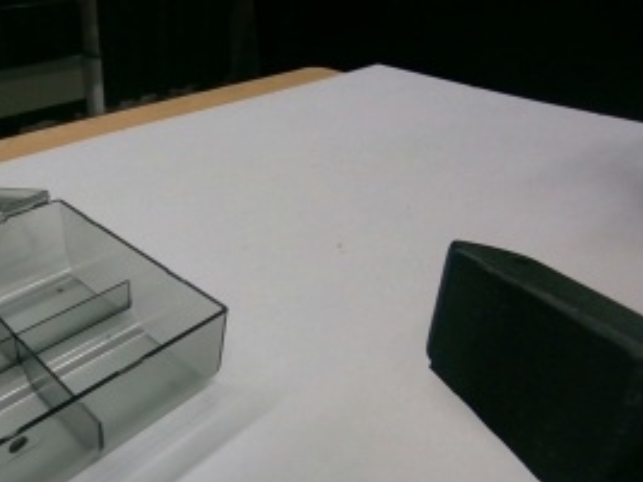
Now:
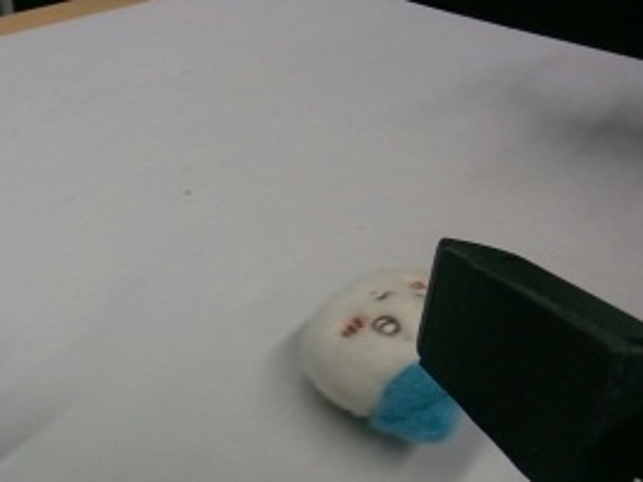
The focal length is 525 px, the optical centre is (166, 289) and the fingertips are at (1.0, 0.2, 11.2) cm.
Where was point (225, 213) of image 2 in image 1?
[374, 261]
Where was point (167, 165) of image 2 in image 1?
[318, 224]
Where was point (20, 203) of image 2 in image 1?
[206, 249]
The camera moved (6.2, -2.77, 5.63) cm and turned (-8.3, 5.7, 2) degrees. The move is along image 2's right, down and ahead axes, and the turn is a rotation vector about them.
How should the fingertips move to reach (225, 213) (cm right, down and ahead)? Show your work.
Same point in image 1: (374, 261)
Lens distortion: small
Without the rotation = (374, 261) rotated by (8.3, -5.7, -2) degrees = (317, 180)
Disparity in x = 317 - 225 = 92 px
Pixels from centre = 317 - 166 = 151 px
Depth = (focal length · move right - pixels from centre · move ahead) / disparity = (525 · 6.2 - 151 · 5.63) / 92 = (3255 - 850.13) / 92 = 2404.87 / 92 = 26.1 cm
Right of the camera = (x - centre x) · depth / focal length = (225 - 166) · 26.1 / 525 = 2.9 cm
Down from the camera = (y - centre y) · depth / focal length = (213 - 289) · 26.1 / 525 = -3.8 cm
From the fingertips = (right, down, depth) - fingertips = (2.9, -3.8, 26.1) - (1.0, 0.2, 11.2) = (1.9, -4.0, 14.9) cm
Would closing now pinch that exact spot? no
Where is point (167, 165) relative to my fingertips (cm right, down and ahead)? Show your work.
Same point in image 1: (318, 224)
Lens distortion: small
Without the rotation = (318, 224) rotated by (8.3, -5.7, -2) degrees = (263, 143)
Disparity in x = 263 - 167 = 96 px
Pixels from centre = 263 - 166 = 97 px
Depth = (focal length · move right - pixels from centre · move ahead) / disparity = (525 · 6.2 - 97 · 5.63) / 96 = (3255 - 546.11) / 96 = 2708.89 / 96 = 28.2 cm
Right of the camera = (x - centre x) · depth / focal length = (167 - 166) · 28.2 / 525 = 0.1 cm
Down from the camera = (y - centre y) · depth / focal length = (165 - 289) · 28.2 / 525 = -6.7 cm
From the fingertips = (right, down, depth) - fingertips = (0.1, -6.7, 28.2) - (1.0, 0.2, 11.2) = (-0.9, -6.9, 17.0) cm
Would closing now pinch that exact spot? no
